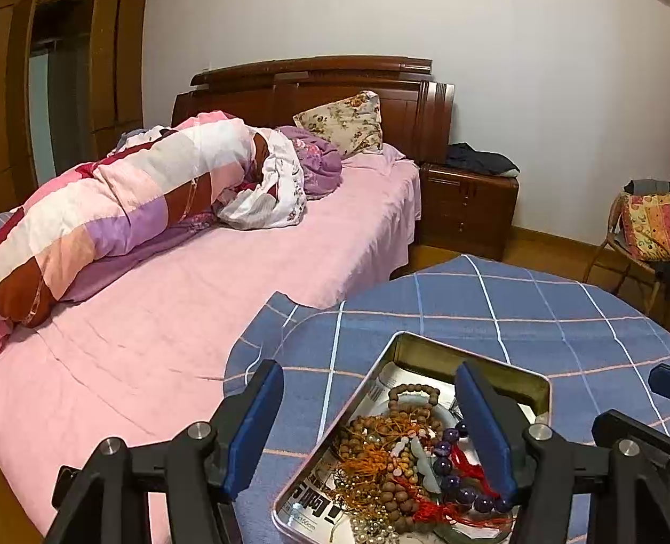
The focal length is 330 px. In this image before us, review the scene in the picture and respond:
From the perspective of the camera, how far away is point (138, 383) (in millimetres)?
441

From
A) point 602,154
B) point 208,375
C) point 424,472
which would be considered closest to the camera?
point 424,472

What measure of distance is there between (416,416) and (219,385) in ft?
1.096

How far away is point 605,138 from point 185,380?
2352mm

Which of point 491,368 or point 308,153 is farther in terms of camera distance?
point 308,153

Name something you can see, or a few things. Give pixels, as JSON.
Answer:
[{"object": "tin", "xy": [480, 363]}]

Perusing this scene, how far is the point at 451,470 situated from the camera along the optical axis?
7.19 inches

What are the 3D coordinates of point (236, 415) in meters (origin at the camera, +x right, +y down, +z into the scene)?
(-0.029, 0.040, 0.085)

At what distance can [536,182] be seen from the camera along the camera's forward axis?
1742 mm

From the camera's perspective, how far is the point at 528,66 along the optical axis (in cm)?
141.6

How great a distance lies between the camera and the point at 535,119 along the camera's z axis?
155.9cm

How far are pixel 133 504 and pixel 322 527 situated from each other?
15.8cm

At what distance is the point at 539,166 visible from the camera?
168.7cm

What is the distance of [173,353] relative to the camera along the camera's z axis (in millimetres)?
505

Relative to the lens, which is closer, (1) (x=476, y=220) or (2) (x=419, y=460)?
(2) (x=419, y=460)

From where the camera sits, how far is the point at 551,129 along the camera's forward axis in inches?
60.75

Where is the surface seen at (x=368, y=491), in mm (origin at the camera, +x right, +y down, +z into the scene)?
(18, 139, 174)

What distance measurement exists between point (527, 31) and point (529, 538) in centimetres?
223.8
